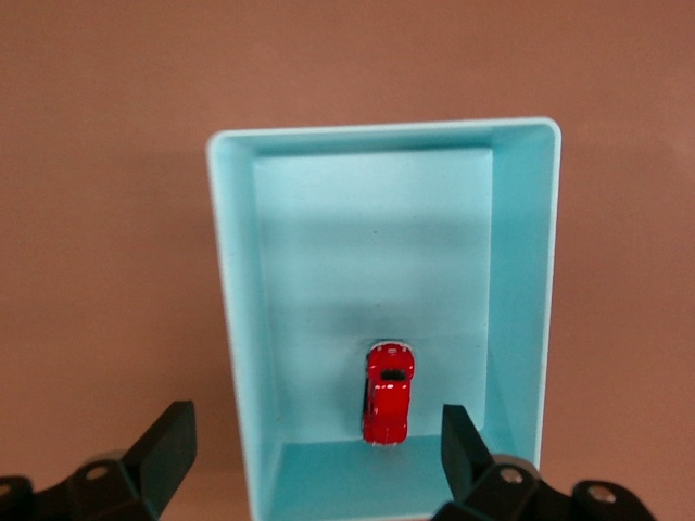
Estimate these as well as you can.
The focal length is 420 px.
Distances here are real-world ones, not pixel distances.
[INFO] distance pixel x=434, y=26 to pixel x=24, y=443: 56.9 centimetres
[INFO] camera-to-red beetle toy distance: 39.5 centimetres
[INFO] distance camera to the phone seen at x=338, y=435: not in the image
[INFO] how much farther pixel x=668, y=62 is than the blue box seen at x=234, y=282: 6.2 centimetres
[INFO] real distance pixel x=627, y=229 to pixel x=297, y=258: 32.5 centimetres
